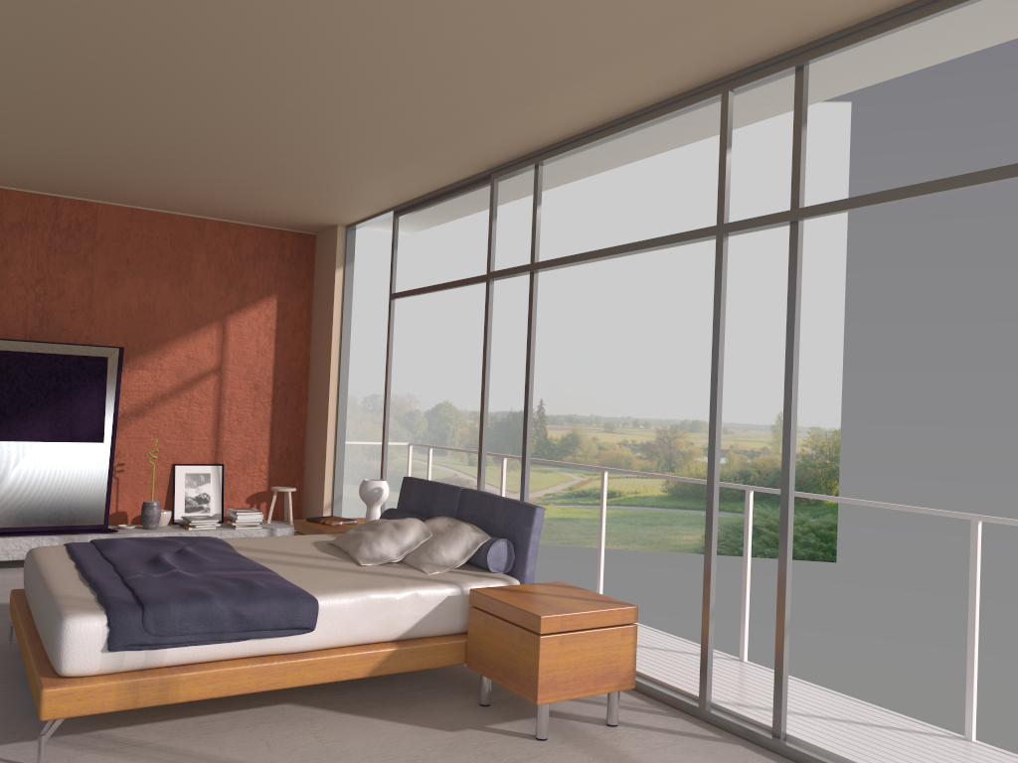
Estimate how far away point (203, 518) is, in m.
7.965
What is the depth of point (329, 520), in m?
6.559
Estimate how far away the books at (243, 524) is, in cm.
814.6
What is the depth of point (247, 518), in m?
8.150
